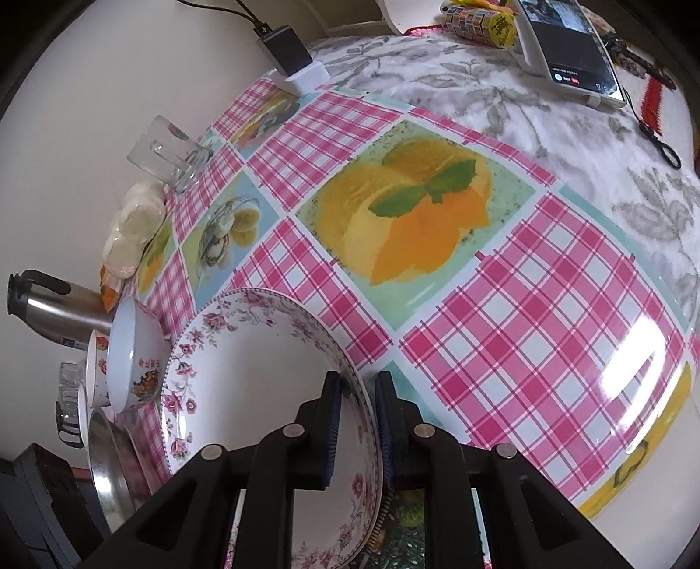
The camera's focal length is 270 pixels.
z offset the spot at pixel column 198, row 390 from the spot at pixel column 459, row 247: 1.8 inches
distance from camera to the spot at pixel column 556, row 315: 3.8 inches
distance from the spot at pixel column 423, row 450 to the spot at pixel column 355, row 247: 4.6 inches
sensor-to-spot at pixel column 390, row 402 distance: 3.8 inches
